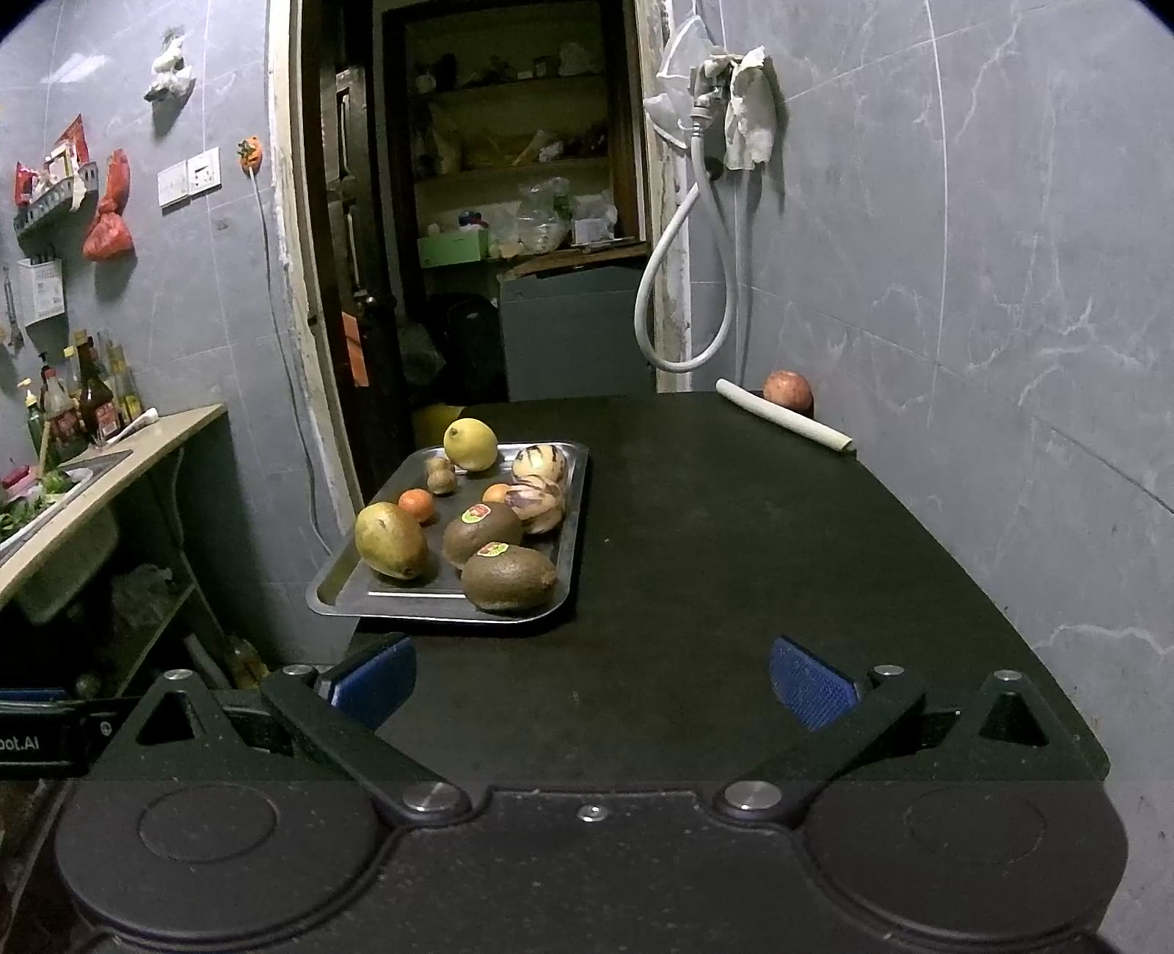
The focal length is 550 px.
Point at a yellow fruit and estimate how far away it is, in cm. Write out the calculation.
Location: (470, 445)
Edges: (444, 445), (497, 445)
Apparent size = 497 − 444 = 53 px
Physical size ≈ 5.6 cm
Depth = focal length × physical size ÷ apparent size = 550 × 5.6 ÷ 53 = 58.1 cm
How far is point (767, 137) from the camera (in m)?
0.612
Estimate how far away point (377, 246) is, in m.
1.516
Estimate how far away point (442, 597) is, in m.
0.398
